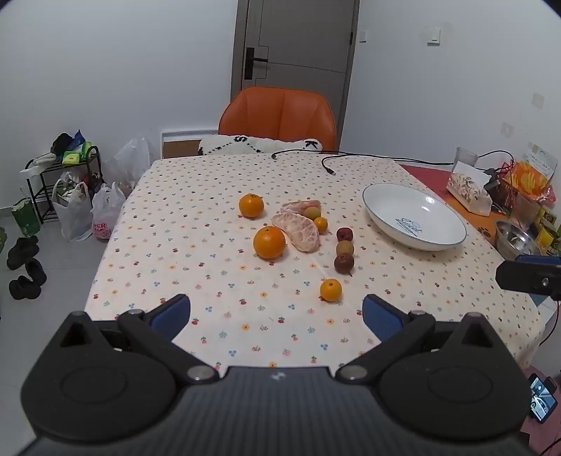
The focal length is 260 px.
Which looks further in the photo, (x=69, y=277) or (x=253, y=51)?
(x=253, y=51)

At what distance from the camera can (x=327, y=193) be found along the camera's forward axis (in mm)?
511

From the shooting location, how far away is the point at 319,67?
1606 millimetres

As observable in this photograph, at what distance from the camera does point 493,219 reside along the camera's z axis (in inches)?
21.02

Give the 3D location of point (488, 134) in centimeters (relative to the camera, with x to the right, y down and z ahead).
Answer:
(86.4, -40.8, 74.4)

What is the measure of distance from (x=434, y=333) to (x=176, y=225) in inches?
14.51

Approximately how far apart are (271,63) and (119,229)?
1668 mm

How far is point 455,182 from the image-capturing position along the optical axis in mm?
601

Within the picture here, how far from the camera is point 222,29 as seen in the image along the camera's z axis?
4.273 ft

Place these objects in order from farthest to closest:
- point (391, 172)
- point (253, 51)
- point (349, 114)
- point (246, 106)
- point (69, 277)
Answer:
point (349, 114)
point (253, 51)
point (69, 277)
point (246, 106)
point (391, 172)

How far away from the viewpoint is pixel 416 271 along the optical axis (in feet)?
1.11

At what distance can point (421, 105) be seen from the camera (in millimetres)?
1090

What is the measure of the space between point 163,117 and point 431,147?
167.5cm

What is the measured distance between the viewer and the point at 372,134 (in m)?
1.57

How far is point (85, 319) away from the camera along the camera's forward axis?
7.2cm

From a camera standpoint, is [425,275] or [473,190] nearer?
[425,275]

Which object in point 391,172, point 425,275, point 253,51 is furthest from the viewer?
point 253,51

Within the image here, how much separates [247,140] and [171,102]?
1.00 meters

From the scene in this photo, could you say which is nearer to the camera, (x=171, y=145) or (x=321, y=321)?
(x=321, y=321)

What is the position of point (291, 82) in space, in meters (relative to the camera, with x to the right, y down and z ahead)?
(0.100, -1.084, 1.639)

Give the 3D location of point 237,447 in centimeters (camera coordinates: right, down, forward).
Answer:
(-0.8, 3.9, 3.6)

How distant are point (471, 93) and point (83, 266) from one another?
7.267ft

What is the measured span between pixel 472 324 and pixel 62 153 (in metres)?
2.06
